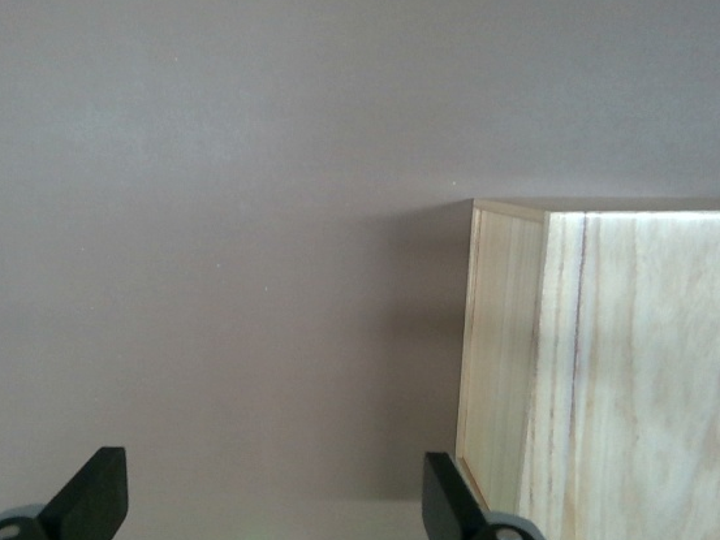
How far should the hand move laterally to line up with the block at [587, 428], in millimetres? Right: 252 mm.
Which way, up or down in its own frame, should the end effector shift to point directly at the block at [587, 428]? Down.
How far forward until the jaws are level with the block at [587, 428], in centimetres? ~26 cm.
